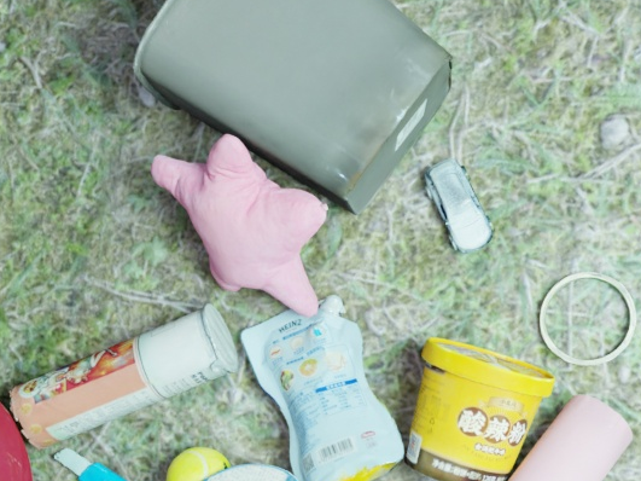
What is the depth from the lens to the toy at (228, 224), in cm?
100.5
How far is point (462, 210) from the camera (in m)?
1.02
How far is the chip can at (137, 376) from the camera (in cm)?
107.5
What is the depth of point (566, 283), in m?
1.01
